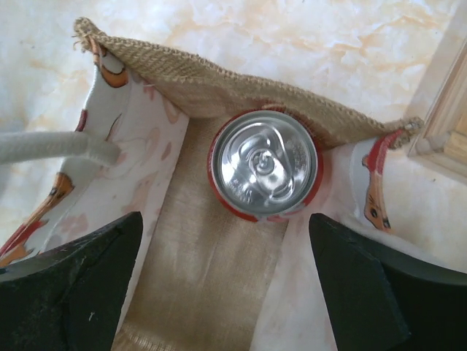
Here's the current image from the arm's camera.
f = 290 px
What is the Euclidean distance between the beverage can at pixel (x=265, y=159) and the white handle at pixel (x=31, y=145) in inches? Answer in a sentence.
They're about 3.9 inches apart.
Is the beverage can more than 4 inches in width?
nope
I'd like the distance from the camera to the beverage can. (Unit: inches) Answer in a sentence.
It's roughly 5.7 inches from the lens.
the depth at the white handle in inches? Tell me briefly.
Close to 4.0 inches.
